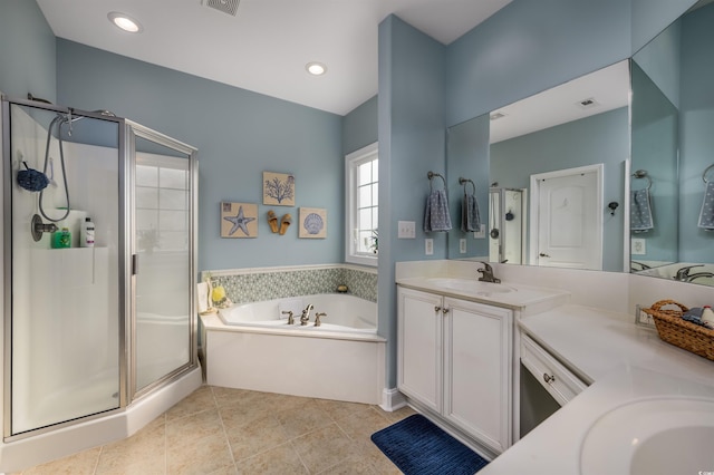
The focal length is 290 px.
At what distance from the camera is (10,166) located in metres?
1.49

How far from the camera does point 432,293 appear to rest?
1746 mm

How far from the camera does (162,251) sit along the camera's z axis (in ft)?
7.29

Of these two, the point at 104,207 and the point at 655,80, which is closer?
the point at 655,80

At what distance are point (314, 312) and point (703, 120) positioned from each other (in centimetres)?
292

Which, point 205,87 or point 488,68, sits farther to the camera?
point 205,87

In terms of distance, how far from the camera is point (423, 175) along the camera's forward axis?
7.03ft

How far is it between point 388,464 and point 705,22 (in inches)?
90.9

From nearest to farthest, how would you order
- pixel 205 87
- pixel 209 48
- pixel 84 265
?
pixel 84 265 < pixel 209 48 < pixel 205 87

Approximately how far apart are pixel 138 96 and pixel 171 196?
98cm

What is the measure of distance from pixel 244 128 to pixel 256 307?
70.1 inches

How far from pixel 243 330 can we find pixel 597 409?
217 cm

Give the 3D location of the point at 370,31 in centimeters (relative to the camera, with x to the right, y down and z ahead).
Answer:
(10, -150, 212)

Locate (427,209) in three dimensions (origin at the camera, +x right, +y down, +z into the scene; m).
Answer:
(0.52, -0.21, 2.12)

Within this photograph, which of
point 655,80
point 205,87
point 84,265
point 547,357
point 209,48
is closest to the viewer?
point 547,357

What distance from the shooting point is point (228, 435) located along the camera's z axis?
1.74 meters

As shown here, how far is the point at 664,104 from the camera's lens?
48.8 inches

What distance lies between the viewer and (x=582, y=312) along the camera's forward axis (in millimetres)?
1446

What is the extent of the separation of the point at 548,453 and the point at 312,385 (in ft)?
6.41

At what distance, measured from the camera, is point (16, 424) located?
1.52m

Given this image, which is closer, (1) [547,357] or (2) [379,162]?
(1) [547,357]

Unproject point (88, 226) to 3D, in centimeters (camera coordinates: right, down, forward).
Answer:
(-169, -7, 183)

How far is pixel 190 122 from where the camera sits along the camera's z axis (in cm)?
268
